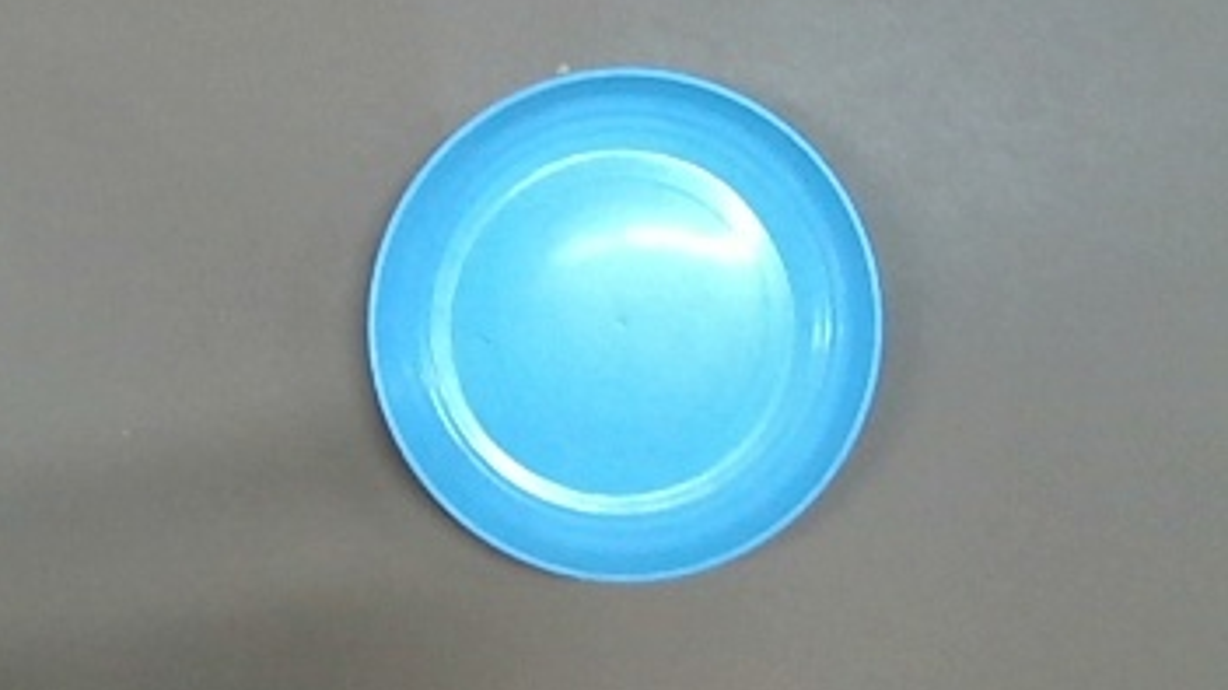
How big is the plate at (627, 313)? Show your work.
Actual span ~ 19.8 cm
Edges: (446, 505), (807, 143)
Apparent span = sqrt((807 - 446)**2 + (505 - 143)**2) = 511 px
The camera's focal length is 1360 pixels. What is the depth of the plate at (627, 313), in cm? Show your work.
Depth = focal length * actual span / apparent span = 1360 * 19.8 / 511 = 52.7 cm
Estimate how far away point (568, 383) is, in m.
0.540
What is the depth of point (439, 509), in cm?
54.8
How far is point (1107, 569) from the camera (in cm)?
53.9
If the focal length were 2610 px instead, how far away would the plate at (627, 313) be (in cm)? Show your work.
Depth = focal length * actual span / apparent span = 2610 * 19.8 / 511 = 101.1 cm
